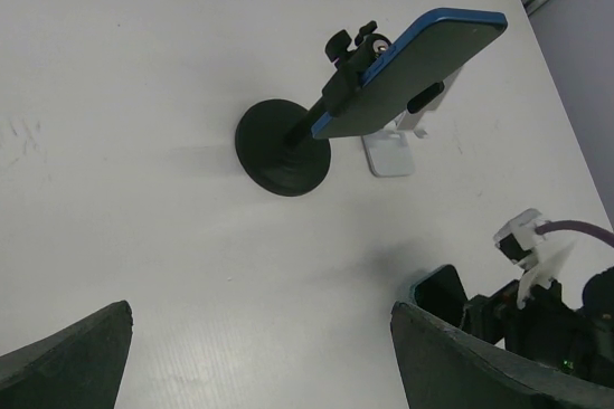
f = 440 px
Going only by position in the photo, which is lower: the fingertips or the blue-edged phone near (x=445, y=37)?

the fingertips

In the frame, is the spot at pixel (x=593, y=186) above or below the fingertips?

above

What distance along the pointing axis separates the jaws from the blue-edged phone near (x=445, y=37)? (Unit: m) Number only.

0.187

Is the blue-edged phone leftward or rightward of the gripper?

right

